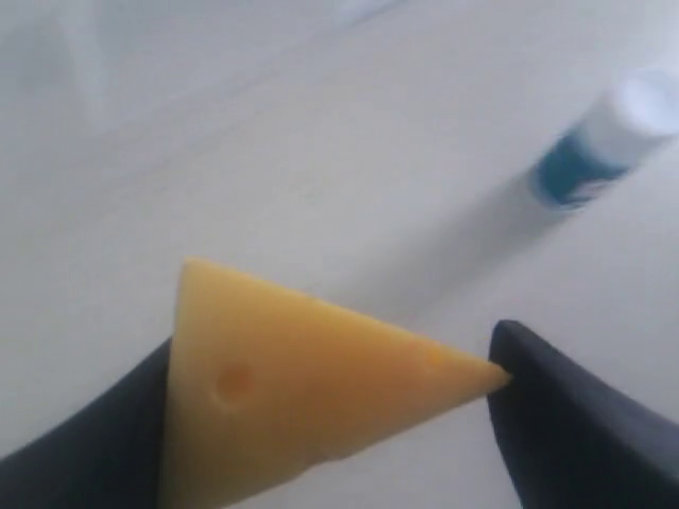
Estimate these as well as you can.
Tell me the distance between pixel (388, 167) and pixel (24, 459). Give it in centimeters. ~23.1 cm
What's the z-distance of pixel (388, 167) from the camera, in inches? 11.1 in.
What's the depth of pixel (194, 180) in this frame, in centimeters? Somewhere near 25.8 cm.
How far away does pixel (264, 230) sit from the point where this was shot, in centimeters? Maybe 25.3 cm.
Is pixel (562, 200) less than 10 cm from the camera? no
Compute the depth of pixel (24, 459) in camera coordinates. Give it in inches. The depth is 2.8 in.
